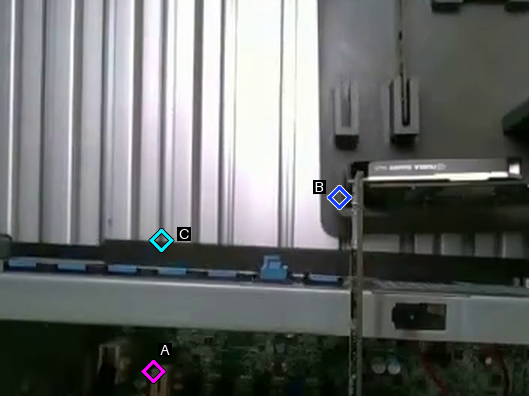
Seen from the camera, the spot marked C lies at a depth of 39 cm.
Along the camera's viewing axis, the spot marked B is 37 cm out.
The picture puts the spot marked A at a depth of 35 cm.
